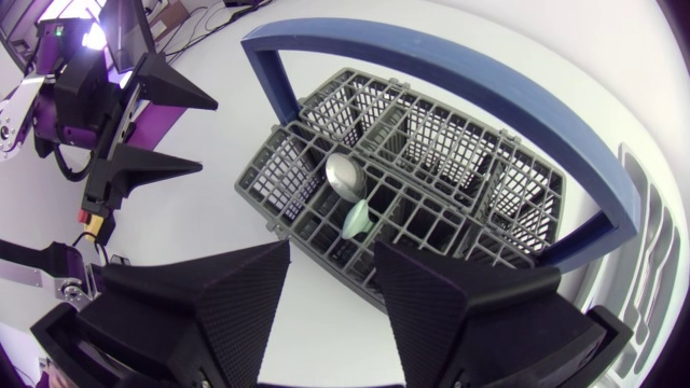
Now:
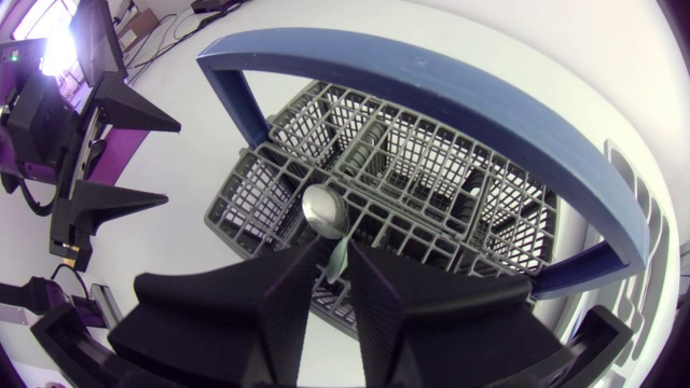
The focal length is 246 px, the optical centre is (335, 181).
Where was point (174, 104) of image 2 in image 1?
[207, 88]
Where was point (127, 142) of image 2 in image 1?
[160, 123]
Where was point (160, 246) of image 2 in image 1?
[187, 214]
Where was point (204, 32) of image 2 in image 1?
[236, 25]
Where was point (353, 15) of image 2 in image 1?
[378, 12]
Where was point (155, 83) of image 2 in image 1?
[187, 71]
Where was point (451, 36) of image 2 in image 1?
[470, 33]
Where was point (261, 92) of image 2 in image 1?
[291, 79]
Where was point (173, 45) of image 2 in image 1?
[204, 36]
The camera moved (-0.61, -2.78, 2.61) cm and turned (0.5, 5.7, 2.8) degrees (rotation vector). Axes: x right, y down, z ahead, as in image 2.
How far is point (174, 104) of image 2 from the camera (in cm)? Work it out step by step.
In image 1: (207, 88)
Lens distortion: too large to triangulate
Estimated depth: about 42.5 cm
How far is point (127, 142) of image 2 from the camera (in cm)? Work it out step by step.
In image 1: (160, 123)
Lens distortion: too large to triangulate
Estimated depth: about 40.9 cm
